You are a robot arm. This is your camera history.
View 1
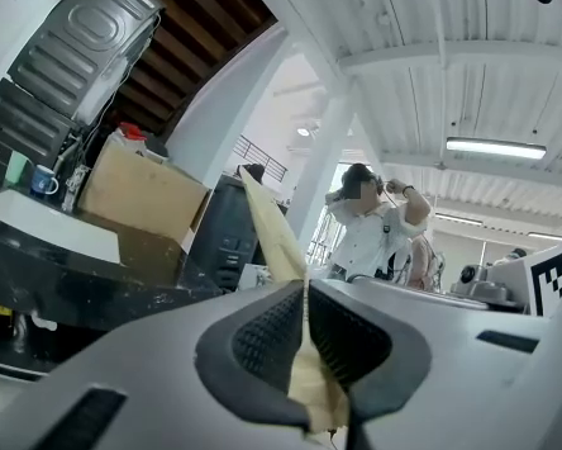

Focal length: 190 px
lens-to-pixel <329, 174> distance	1.68 meters.
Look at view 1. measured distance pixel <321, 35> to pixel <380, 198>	1.49 meters.
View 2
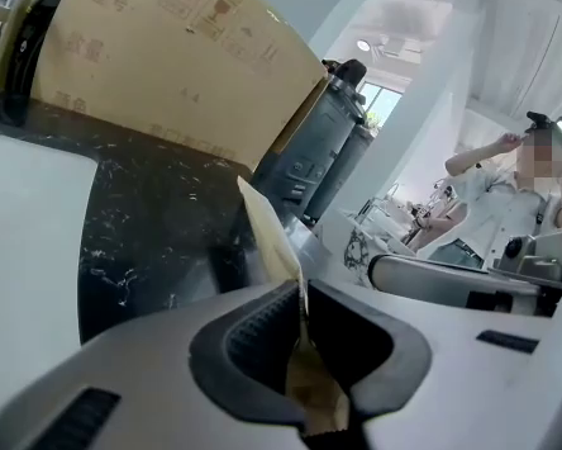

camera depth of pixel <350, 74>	0.76 meters.
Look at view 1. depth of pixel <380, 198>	0.90 meters.
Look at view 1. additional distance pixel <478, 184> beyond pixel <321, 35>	1.19 meters.
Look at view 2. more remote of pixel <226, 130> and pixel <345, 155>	Pixel <345, 155>.
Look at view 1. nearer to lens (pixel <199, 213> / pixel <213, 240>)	Pixel <199, 213>.
